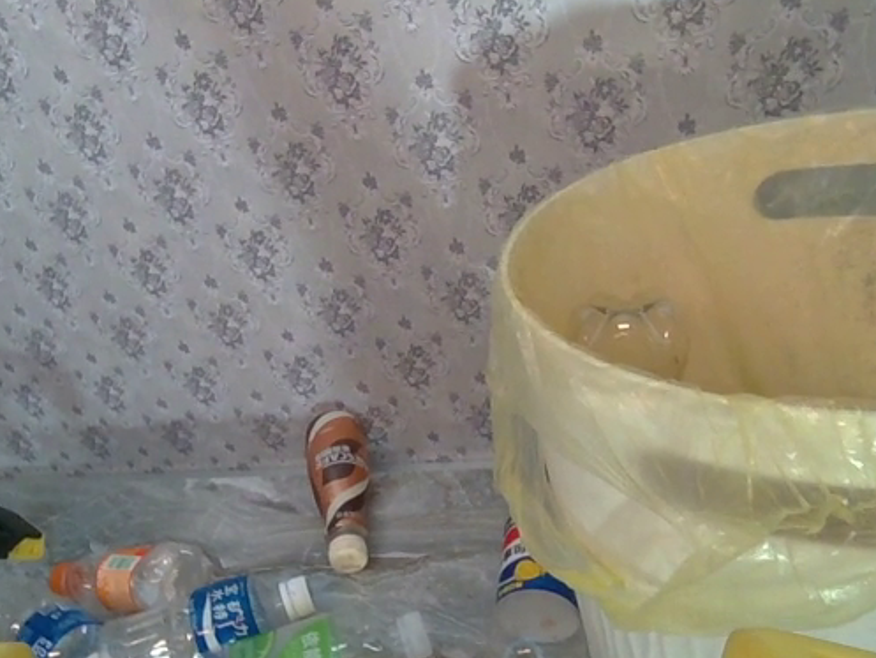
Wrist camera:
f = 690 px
Give me the depth of the white cap located at column 415, row 641. No need to be exact.
I'd estimate 47 centimeters.
How wide is the orange-brown bottle located at column 337, row 438, so I know how far to open the claw? No need to be exact.
My estimate is 5 centimeters.
